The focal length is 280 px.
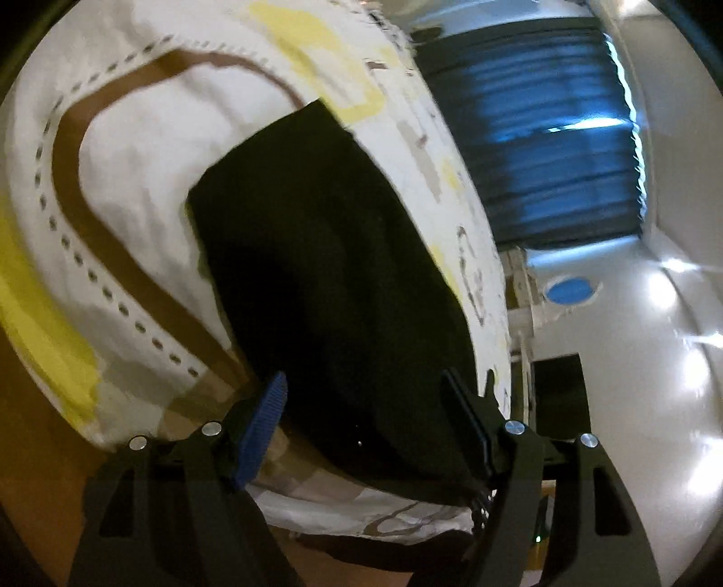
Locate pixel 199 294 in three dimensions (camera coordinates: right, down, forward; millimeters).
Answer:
(-75, -4, 111)

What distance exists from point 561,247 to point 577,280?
0.540 m

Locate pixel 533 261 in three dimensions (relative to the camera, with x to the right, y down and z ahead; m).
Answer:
(2.247, -0.541, 3.164)

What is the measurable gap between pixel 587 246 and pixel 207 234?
414.1 cm

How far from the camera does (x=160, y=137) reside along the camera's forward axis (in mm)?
87

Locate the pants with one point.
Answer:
(326, 270)

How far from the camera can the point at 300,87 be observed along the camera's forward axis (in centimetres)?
19.8

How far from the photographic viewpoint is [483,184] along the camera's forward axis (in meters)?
2.780

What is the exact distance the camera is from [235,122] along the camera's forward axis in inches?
4.98

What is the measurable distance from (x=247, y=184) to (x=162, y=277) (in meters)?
0.058

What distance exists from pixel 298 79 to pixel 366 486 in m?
0.397

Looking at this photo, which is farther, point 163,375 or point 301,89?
point 301,89

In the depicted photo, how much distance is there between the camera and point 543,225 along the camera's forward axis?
9.424 ft

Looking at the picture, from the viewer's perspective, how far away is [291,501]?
0.190 metres

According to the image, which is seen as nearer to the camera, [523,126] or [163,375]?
[163,375]

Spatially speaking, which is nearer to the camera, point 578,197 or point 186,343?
point 186,343

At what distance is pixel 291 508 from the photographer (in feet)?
0.658

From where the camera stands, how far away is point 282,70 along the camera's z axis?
0.585ft
